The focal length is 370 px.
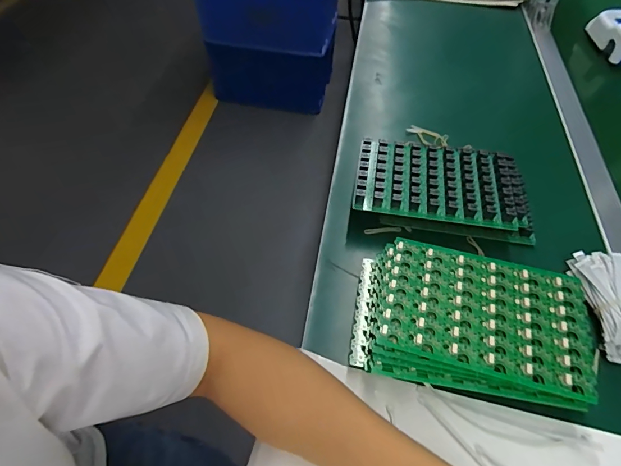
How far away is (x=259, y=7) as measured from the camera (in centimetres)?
147.5

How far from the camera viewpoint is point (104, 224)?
183.8cm

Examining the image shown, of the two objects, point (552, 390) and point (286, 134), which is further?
point (286, 134)

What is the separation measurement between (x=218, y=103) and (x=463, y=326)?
5.643ft

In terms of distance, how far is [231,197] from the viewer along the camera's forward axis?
74.66 inches

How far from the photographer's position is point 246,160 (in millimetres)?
1888

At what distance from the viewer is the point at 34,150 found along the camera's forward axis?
5.292ft

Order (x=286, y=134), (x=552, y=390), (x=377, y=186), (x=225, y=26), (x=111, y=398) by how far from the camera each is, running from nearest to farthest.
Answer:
(x=111, y=398)
(x=552, y=390)
(x=377, y=186)
(x=225, y=26)
(x=286, y=134)

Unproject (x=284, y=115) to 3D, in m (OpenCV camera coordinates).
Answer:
(-0.125, -0.563, 1.793)

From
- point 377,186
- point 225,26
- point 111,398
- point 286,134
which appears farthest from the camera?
point 286,134

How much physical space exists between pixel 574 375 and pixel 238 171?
1733 mm

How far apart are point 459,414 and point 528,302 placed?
0.124 metres

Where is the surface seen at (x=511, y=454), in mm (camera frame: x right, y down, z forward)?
(180, 198, 335)

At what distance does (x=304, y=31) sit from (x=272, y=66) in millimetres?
209

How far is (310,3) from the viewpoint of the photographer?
1.400 meters

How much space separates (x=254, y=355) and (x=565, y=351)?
0.901 feet

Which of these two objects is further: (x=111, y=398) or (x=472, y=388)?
(x=472, y=388)

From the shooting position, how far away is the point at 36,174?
64.76 inches

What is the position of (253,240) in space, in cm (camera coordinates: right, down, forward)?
(-29.1, 3.6, 190.9)

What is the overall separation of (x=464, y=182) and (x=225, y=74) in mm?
1504

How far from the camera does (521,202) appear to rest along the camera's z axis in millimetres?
459

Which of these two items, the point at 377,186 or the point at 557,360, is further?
the point at 377,186

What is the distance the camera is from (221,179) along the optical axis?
1.888 m
